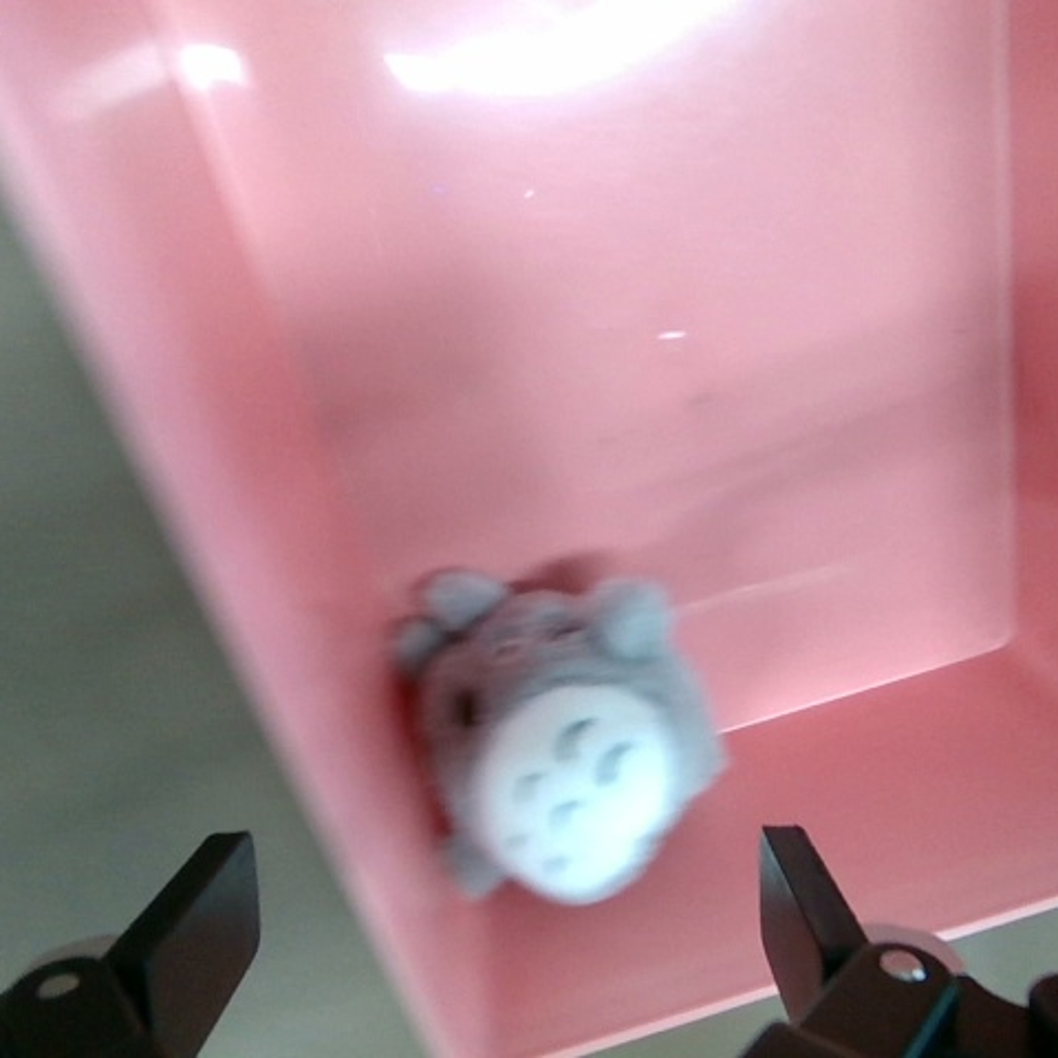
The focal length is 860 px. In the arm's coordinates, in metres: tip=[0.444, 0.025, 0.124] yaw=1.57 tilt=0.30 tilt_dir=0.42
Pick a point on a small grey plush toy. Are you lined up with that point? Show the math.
Small grey plush toy: at (571, 739)
Where the gripper would land: (479, 582)
Gap right in the image ≈ 0.021 m
Gap up in the image ≈ -0.020 m
Image right, in the arm's axes = (cos(yaw), sin(yaw)) = (cos(1.57), sin(1.57)) = (0.001, 1.000)
Image up, in the arm's axes = (-sin(yaw), cos(yaw)) = (-1.000, 0.001)
Move = gap right * image right + gap up * image up = 0.021 * (0.001, 1.000) + (-0.020) * (-1.000, 0.001) = (0.020, 0.021) m
Target = tip + move = (0.444, 0.025) + (0.020, 0.021) = (0.464, 0.046) m
Length of the move = sqrt(0.020^2 + 0.021^2) = 0.029 m
Lined up (within 0.02 m)? 0.029 >= 0.02, so no
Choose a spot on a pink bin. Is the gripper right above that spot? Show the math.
Pink bin: at (836, 318)
Where the gripper would land: (479, 582)
Gap right in the image ≈ 0.114 m
Gap up in the image ≈ 0.078 m
Image right, in the arm's axes = (cos(yaw), sin(yaw)) = (cos(1.57), sin(1.57)) = (0.001, 1.000)
Image up, in the arm's axes = (-sin(yaw), cos(yaw)) = (-1.000, 0.001)
Move = gap right * image right + gap up * image up = 0.114 * (0.001, 1.000) + 0.078 * (-1.000, 0.001) = (-0.078, 0.114) m
Target = tip + move = (0.444, 0.025) + (-0.078, 0.114) = (0.366, 0.139) m
Length of the move = sqrt((-0.078)^2 + 0.114^2) = 0.138 m
Lined up (within 0.02 m)? 0.138 >= 0.02, so no
